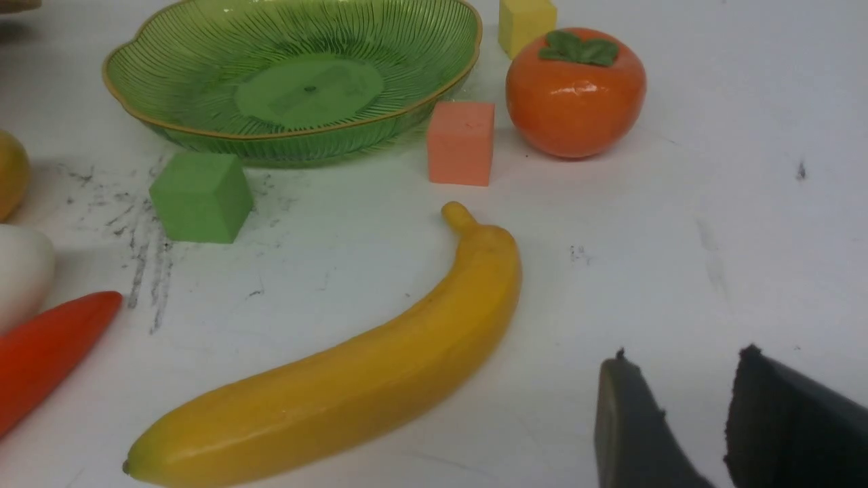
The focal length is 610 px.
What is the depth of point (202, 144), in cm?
34.7
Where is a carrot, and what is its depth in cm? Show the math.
Pixel: (46, 344)
Edge pixels: (20, 325), (68, 374)
Apparent size = sqrt((68 - 20)^2 + (374 - 325)^2) = 69 px
Real size: about 2.8 cm
Distance from the camera = focal length * real size / apparent size = 610 * 2.8 / 69 = 24.8 cm
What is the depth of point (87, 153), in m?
0.40
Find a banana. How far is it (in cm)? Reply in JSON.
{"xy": [281, 419], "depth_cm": 21.5}
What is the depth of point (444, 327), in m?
0.24
